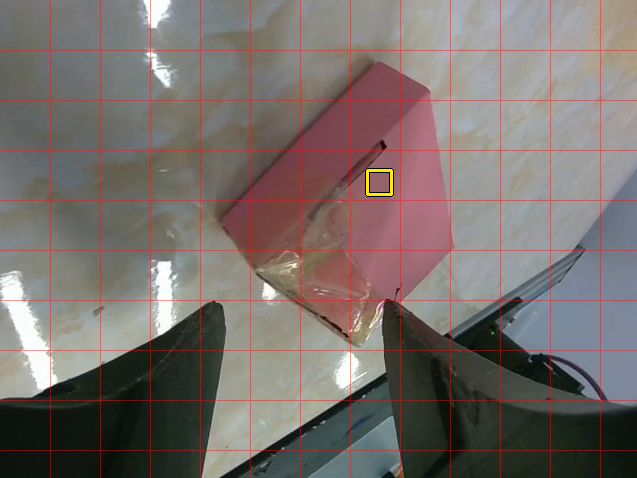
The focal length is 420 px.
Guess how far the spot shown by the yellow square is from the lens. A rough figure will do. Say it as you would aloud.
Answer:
fifteen centimetres
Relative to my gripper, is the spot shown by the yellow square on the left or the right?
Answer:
right
